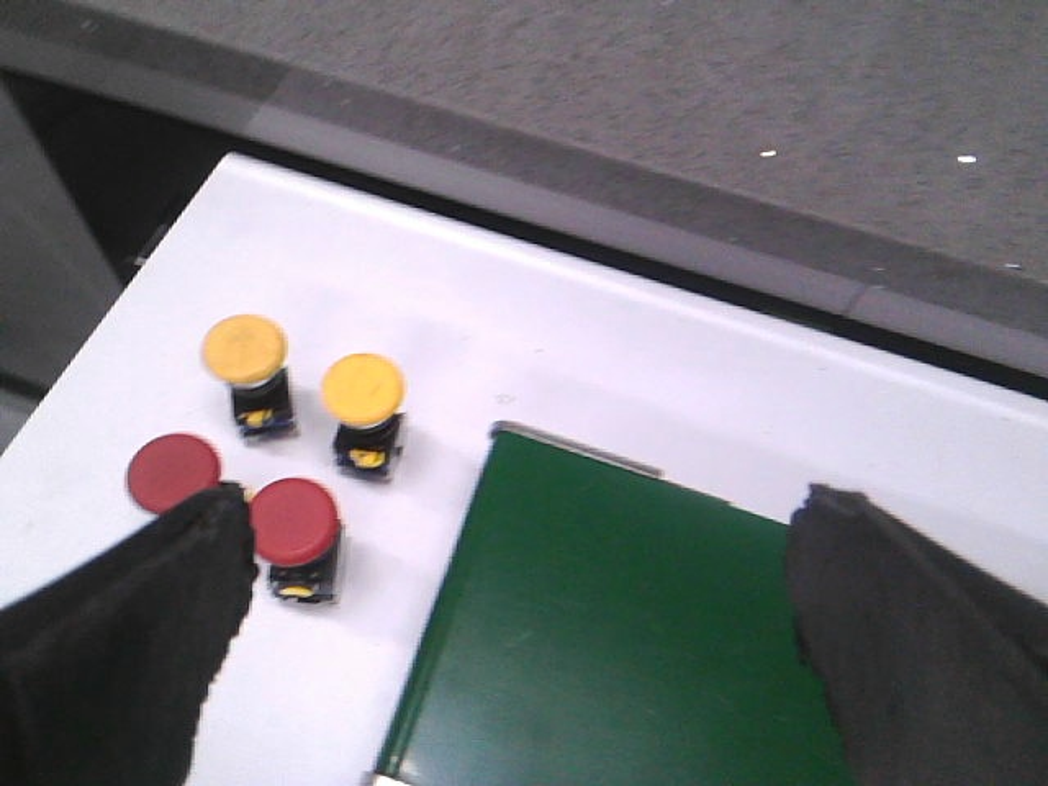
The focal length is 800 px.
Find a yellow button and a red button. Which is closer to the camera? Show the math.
Yellow button: pixel (246, 347), depth ≈ 37.1 cm
Red button: pixel (292, 511), depth ≈ 33.2 cm
Comparison: 33.2 < 37.1
Closer to the camera: red button
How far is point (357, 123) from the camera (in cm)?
47.6
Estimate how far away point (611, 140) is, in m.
0.440
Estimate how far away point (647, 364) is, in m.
0.474
